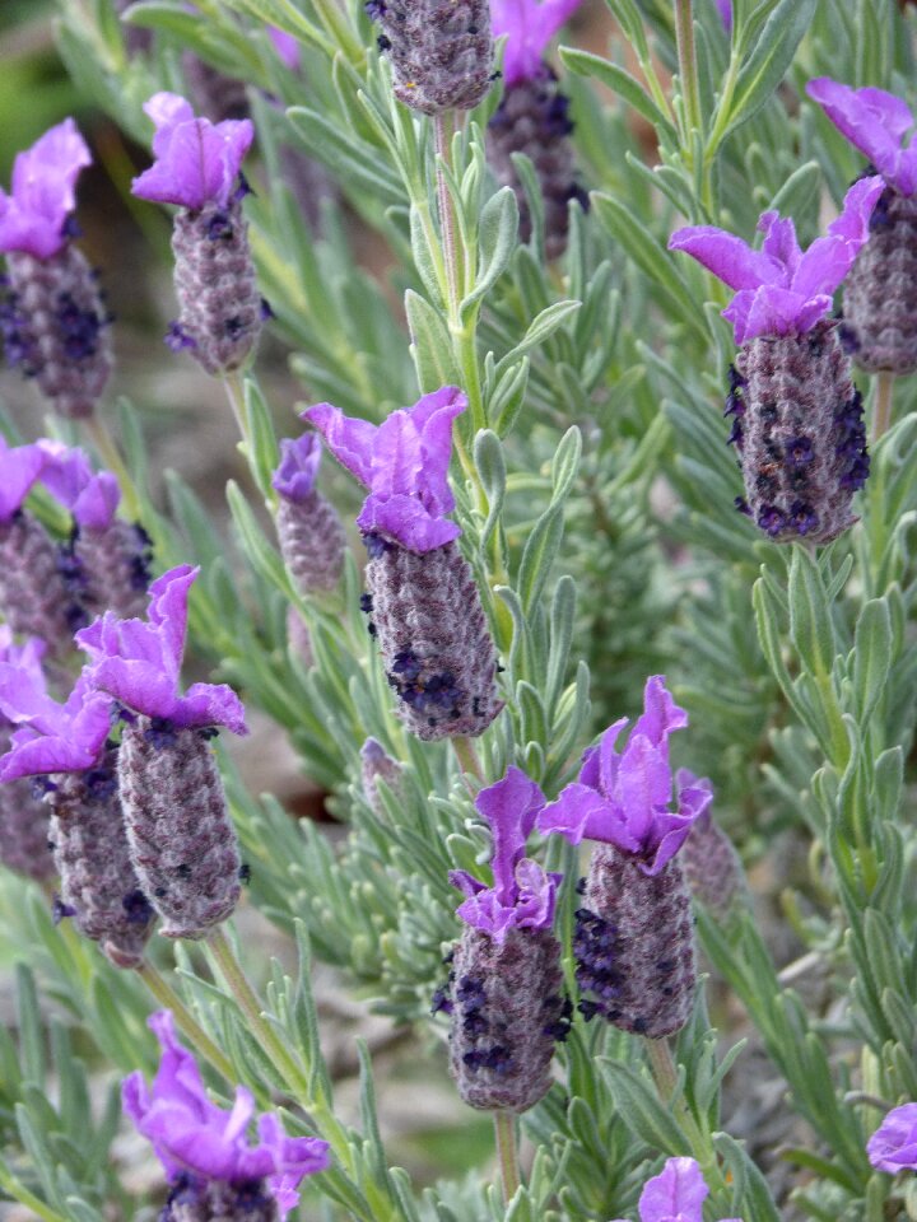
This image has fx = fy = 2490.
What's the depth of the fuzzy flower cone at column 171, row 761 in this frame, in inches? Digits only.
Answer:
12.4
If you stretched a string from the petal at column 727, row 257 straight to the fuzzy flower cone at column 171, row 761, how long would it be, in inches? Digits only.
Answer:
3.7
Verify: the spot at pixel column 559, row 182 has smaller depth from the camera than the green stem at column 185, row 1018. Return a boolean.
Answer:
False
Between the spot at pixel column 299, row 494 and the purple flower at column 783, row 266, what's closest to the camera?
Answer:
purple flower at column 783, row 266
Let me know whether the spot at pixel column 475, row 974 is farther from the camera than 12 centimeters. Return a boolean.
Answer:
True
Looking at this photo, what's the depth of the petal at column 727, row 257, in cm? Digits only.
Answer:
30.8
